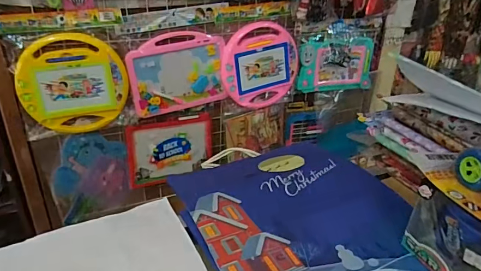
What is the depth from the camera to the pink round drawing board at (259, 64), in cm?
122.4
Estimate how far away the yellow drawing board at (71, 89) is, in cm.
103.7
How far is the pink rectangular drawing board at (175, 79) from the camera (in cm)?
113.8
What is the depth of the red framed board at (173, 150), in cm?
125.9
